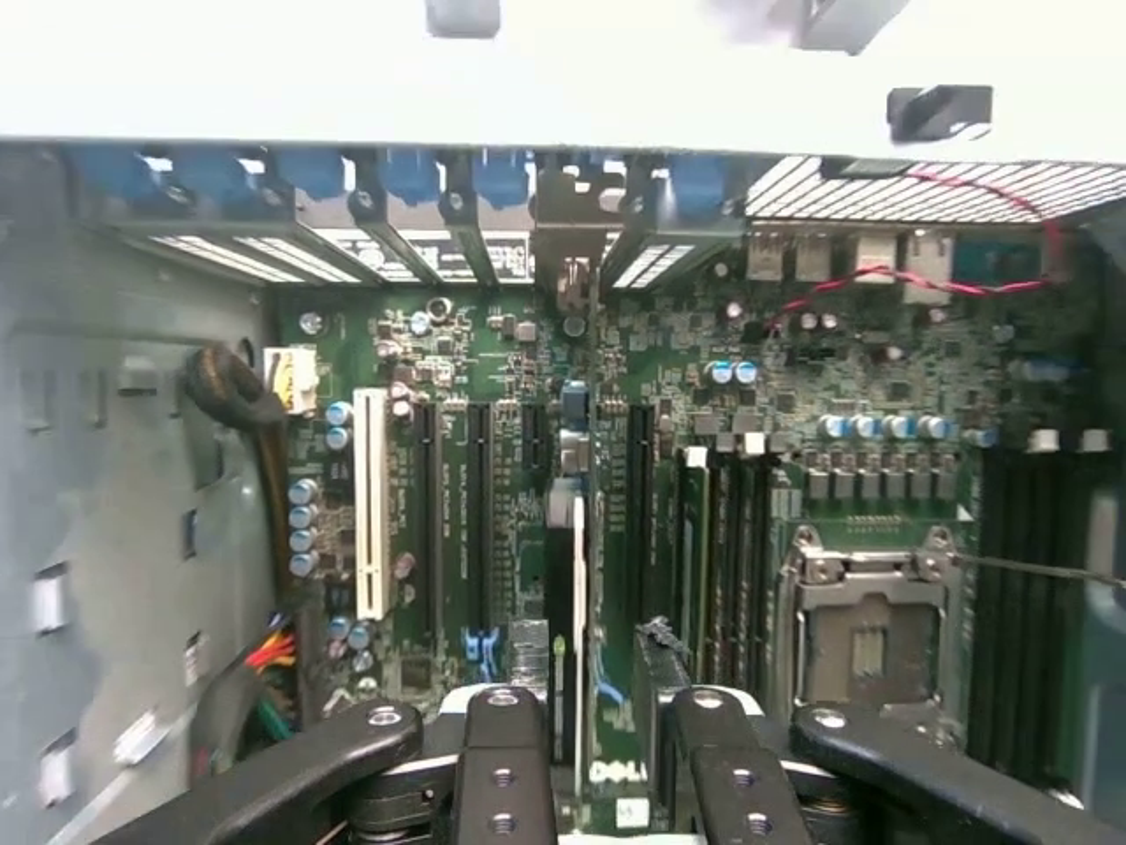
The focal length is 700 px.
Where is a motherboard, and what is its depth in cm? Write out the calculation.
Pixel: (736, 456)
Edges: (294, 576), (987, 504)
Size in the image = sqrt((987 - 294)^2 + (576 - 504)^2) = 697 px
Physical size ≈ 27.5 cm
Depth = focal length * physical size / size in the image = 700 * 27.5 / 697 = 27.6 cm
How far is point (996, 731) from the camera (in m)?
0.283
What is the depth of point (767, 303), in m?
0.267
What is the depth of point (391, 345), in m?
0.260
